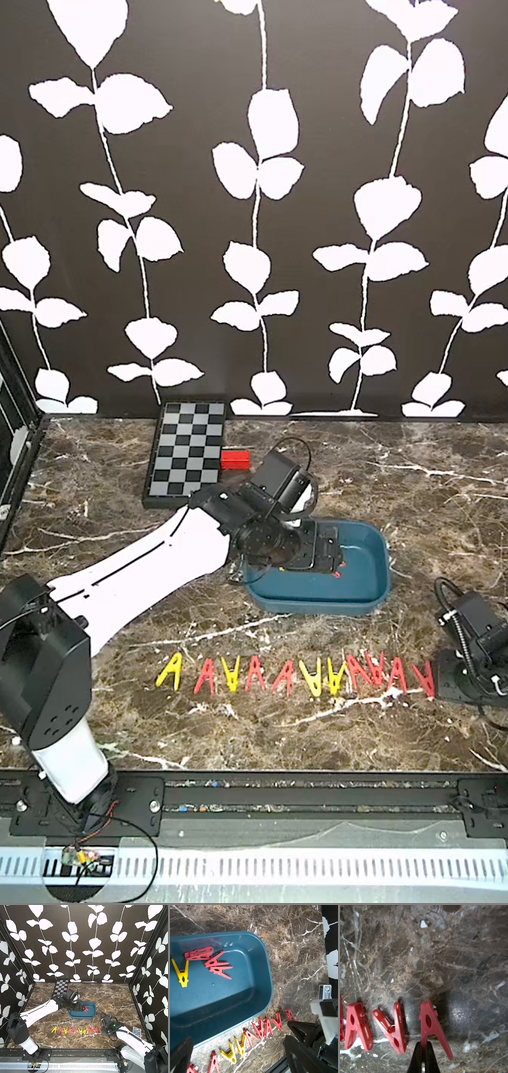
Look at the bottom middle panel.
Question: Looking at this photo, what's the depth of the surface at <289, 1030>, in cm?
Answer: About 38.6cm.

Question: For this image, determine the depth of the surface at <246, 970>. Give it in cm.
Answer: About 26.2cm.

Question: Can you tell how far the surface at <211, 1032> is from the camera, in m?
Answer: About 0.164m.

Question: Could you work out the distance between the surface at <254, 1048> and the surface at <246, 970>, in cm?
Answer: About 22.1cm.

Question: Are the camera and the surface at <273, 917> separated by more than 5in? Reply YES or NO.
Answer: YES.

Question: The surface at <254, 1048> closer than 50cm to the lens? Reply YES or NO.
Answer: YES.

